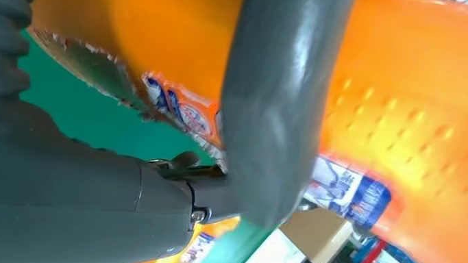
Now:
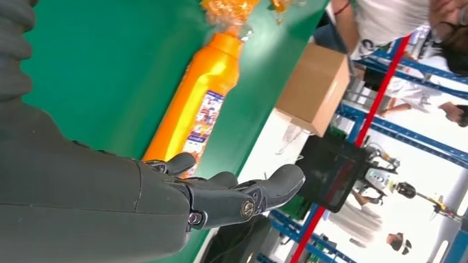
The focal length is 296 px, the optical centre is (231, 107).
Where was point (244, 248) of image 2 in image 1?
out of view
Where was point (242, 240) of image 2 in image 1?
out of view
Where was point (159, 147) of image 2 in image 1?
out of view
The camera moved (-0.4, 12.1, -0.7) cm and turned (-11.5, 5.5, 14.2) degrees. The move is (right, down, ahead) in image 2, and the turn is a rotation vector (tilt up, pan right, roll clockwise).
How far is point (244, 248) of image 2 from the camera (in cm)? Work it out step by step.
Same point in image 1: out of view, so can't triangulate
Estimated depth ≈ 77.8 cm
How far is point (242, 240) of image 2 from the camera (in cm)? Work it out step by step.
Same point in image 1: out of view, so can't triangulate
Estimated depth ≈ 77.2 cm
